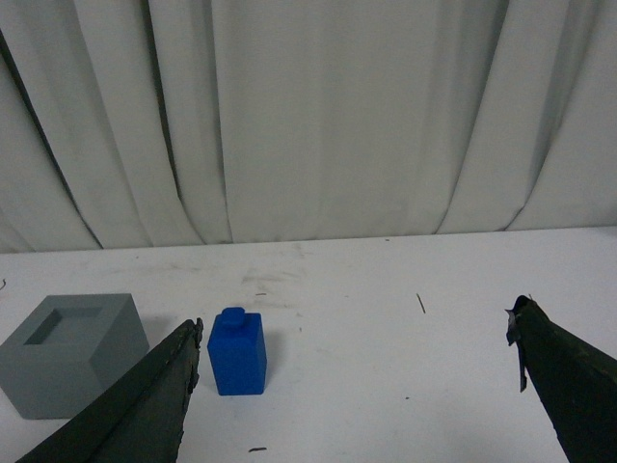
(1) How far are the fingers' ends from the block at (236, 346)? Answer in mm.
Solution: The block at (236, 346) is 266 mm away.
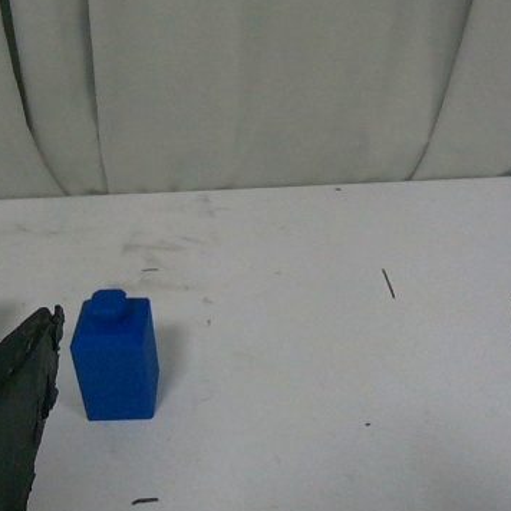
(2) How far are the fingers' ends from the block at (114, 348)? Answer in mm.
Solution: The block at (114, 348) is 266 mm away.
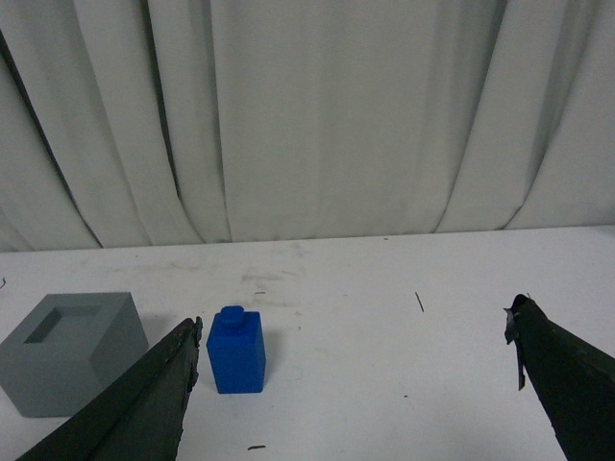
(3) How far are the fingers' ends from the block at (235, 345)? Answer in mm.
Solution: The block at (235, 345) is 266 mm away.
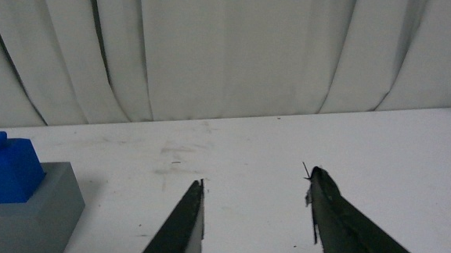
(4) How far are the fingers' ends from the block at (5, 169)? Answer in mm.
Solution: The block at (5, 169) is 314 mm away.
